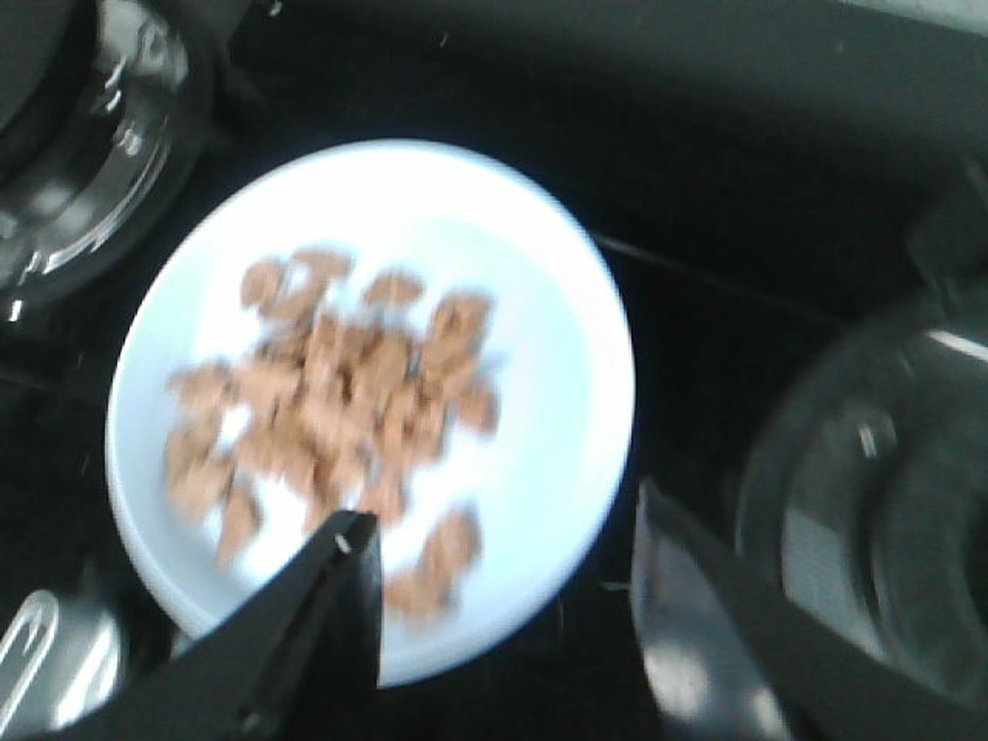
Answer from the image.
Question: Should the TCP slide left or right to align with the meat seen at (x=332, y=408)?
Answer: For the meat seen at (x=332, y=408), it's left.

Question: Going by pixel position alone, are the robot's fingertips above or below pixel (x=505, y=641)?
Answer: In the picture, the robot's fingertips are above pixel (x=505, y=641).

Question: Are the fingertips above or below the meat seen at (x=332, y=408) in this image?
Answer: In the image, the fingertips are below the meat seen at (x=332, y=408).

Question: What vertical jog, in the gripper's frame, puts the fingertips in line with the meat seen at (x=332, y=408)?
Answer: It's 44 mm down in the gripper's frame.

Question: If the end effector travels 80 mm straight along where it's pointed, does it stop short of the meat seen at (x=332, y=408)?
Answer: yes

